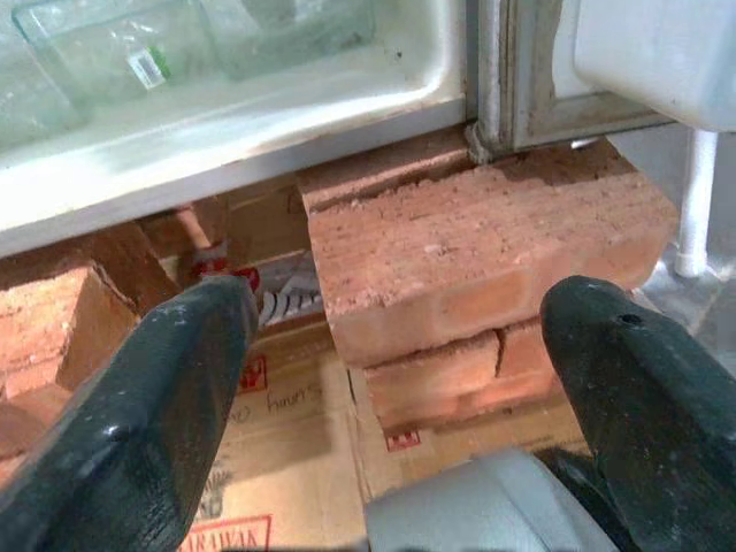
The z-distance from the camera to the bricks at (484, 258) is 26.5 cm.
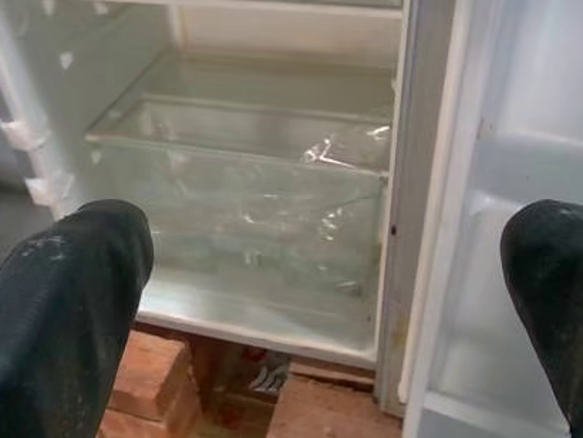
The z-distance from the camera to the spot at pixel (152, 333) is 84.1 cm.
